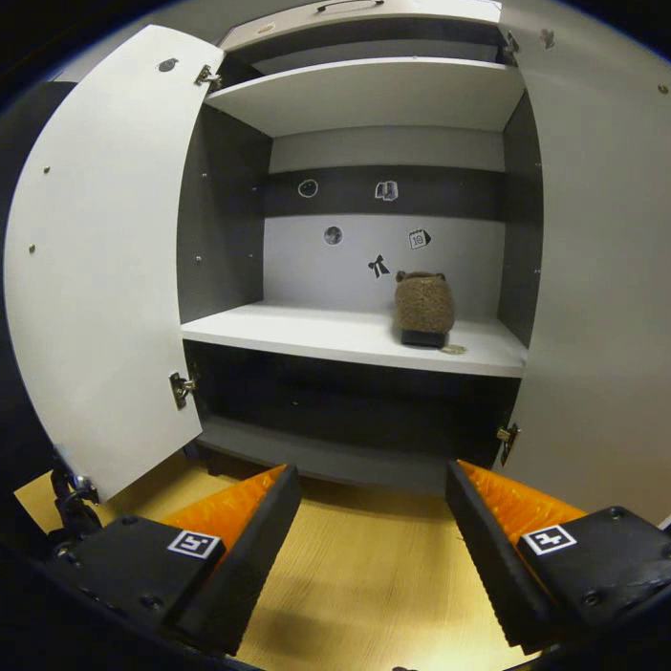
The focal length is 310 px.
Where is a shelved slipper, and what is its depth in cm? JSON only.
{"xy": [424, 305], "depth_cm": 33.2}
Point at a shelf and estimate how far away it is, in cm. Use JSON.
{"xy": [309, 333], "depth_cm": 39.9}
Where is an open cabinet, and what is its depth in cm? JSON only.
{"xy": [368, 402], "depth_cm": 57.3}
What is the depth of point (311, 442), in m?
0.442
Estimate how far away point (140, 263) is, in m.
0.299
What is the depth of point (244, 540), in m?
0.072
